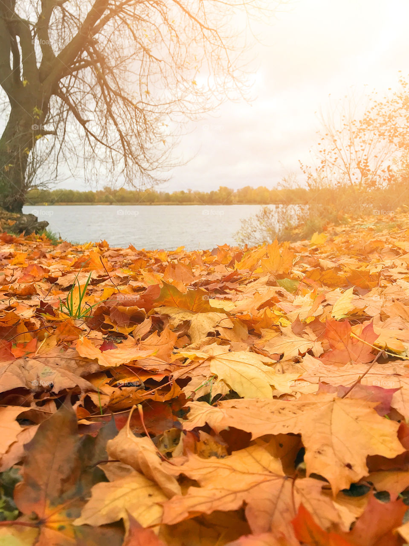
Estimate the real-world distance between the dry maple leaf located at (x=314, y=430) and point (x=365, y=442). 3.4 centimeters
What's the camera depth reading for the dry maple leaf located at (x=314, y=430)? 30.9 centimeters
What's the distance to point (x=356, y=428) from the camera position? 31.0 centimeters
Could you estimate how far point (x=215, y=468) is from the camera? 29.4 centimeters
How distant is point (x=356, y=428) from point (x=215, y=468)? 10.4 centimeters
